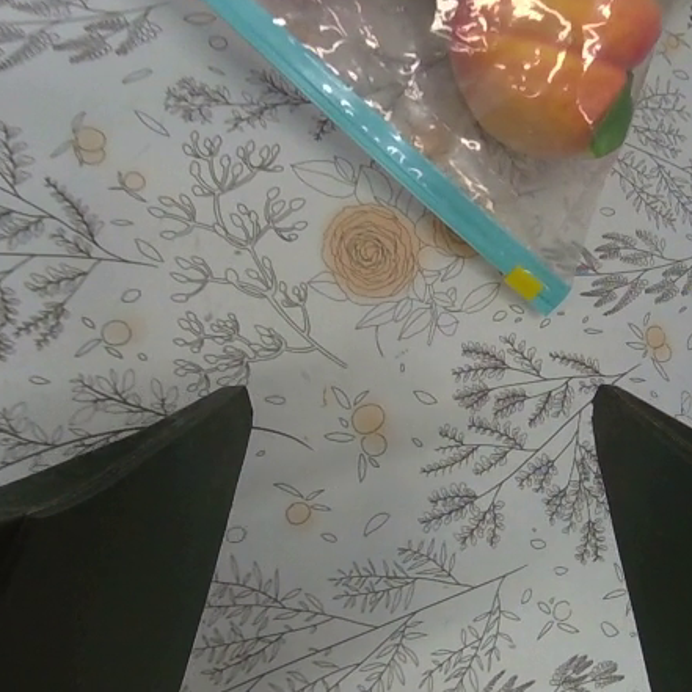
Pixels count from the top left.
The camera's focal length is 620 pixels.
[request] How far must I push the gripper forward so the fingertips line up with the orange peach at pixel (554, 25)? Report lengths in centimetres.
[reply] About 12.8 centimetres, forward only.
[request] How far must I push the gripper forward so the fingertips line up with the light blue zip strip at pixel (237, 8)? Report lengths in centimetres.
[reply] About 13.1 centimetres, forward only.
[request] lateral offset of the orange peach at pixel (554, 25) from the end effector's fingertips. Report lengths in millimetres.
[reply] For the orange peach at pixel (554, 25): 45 millimetres to the right.
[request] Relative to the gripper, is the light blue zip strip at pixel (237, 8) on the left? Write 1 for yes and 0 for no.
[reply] 1
